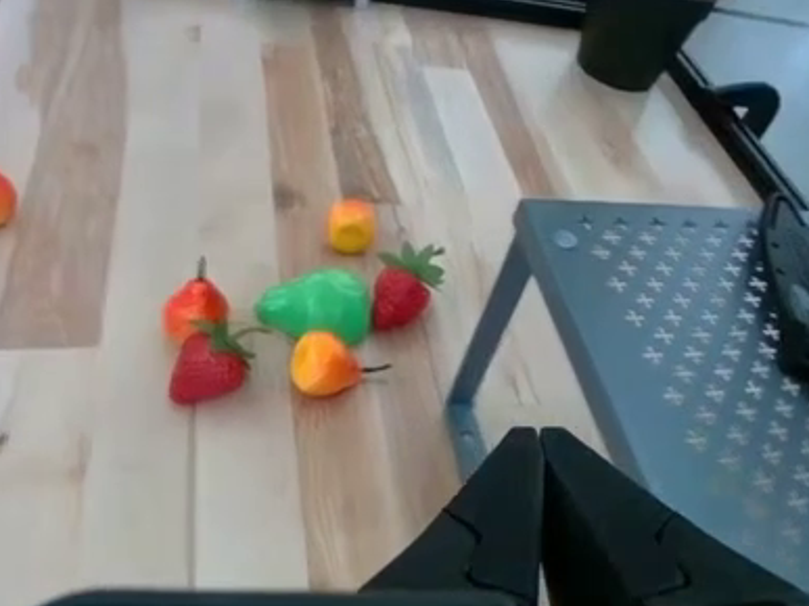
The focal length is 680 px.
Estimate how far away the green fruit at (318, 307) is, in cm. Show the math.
Physical span: about 5.9 cm
Opposite edges: (256, 307), (368, 307)
Span in pixels = 368 - 256 = 112 px
Depth = focal length * physical span / span in pixels = 680 * 5.9 / 112 = 35.8 cm
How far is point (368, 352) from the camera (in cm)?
36.6
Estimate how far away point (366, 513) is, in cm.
30.8
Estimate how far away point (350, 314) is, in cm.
35.9
